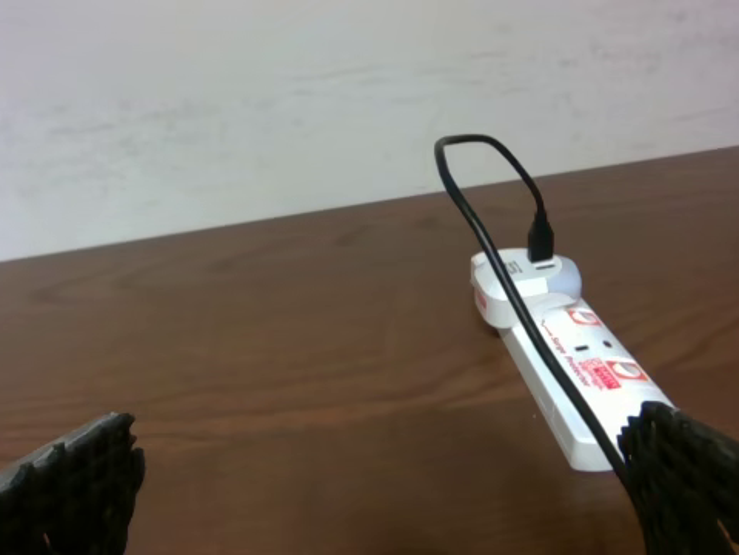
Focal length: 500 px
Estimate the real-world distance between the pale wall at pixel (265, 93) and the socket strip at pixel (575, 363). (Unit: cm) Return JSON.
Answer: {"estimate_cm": 43.0}
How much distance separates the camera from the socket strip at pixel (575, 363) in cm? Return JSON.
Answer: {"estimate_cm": 29.9}
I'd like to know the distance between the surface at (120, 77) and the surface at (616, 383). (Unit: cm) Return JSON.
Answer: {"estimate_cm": 54.7}
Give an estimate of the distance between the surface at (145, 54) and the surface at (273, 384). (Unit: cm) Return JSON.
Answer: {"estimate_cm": 38.6}
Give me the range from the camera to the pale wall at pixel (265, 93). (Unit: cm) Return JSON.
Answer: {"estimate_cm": 55.0}
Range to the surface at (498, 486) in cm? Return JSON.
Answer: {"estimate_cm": 26.9}
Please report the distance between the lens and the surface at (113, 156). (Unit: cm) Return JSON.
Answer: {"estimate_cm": 56.9}
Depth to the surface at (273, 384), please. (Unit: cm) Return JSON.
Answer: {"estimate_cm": 36.2}
